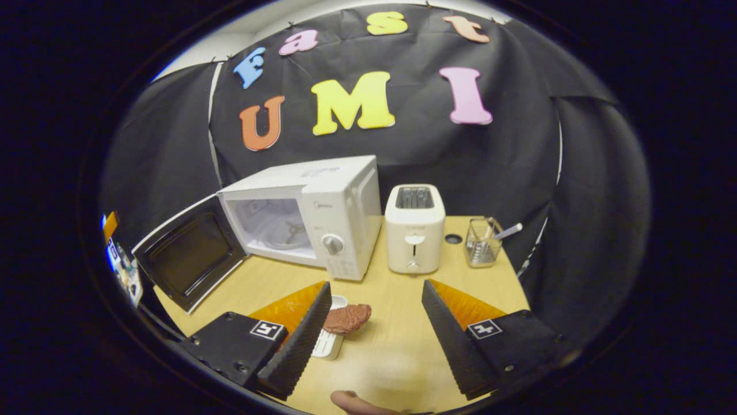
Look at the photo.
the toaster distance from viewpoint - 0.355 m
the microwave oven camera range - 0.664 m
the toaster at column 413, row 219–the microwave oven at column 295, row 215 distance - 0.481 m
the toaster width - 0.119 m
